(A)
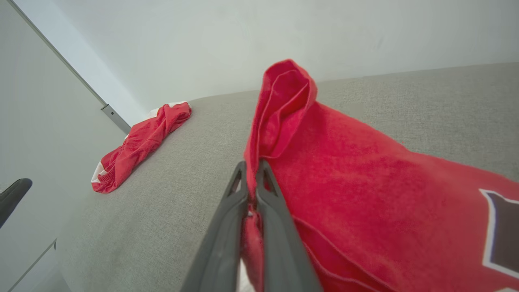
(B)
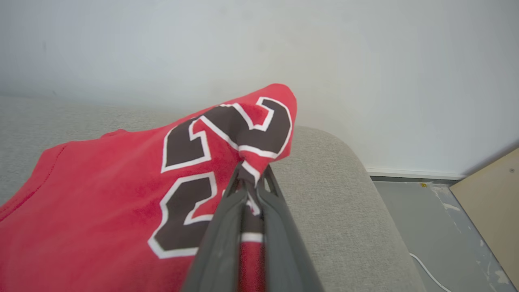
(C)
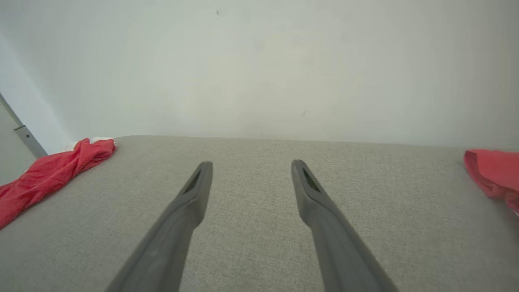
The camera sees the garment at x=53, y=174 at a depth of 342 mm.
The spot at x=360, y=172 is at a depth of 264 mm.
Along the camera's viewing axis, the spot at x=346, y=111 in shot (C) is 457 mm out.
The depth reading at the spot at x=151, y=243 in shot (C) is 62 mm.
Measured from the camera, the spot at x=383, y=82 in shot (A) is 272 mm away.
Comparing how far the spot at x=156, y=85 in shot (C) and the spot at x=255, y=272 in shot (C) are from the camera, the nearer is the spot at x=255, y=272 in shot (C).
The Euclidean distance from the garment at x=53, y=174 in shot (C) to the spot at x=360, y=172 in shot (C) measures 511 mm.
